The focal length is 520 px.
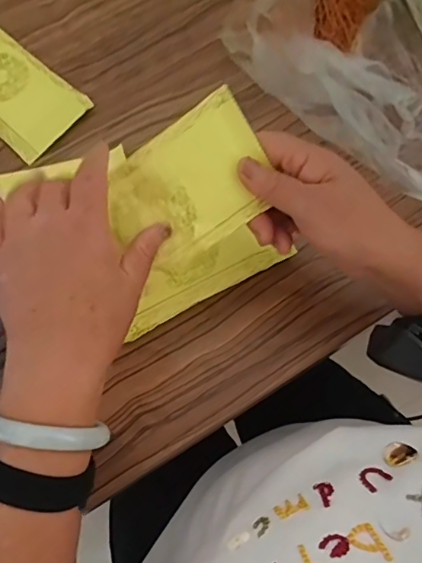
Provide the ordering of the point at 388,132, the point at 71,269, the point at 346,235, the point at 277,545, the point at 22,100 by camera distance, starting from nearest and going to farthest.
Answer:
the point at 277,545
the point at 71,269
the point at 346,235
the point at 388,132
the point at 22,100

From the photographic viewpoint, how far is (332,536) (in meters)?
0.26

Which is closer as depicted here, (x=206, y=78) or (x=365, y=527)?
(x=365, y=527)

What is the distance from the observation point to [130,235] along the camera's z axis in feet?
1.24

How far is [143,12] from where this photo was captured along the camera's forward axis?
1.907ft

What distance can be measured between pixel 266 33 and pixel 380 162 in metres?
0.15

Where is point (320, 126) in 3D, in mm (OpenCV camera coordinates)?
(98, -137, 488)

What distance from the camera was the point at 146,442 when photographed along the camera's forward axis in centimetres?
39.7

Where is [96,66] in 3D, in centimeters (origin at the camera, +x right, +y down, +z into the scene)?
(-11.5, -21.3, 55.0)

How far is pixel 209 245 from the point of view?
1.232 feet

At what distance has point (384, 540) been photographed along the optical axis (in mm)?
260

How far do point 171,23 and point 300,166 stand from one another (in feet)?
1.00

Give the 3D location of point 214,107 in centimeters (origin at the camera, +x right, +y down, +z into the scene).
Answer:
(0.2, -11.4, 36.2)

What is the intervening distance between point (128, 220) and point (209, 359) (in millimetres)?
131

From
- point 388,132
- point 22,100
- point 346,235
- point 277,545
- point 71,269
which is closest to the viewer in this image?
point 277,545

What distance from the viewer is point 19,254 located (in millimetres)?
315

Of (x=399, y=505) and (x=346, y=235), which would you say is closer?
(x=399, y=505)

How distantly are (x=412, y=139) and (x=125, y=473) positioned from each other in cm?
38.6

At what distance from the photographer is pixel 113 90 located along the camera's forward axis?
538 millimetres

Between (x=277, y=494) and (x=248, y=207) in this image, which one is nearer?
(x=277, y=494)

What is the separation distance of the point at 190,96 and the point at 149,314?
235 mm

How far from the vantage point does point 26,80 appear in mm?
532

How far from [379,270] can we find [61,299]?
0.21 metres
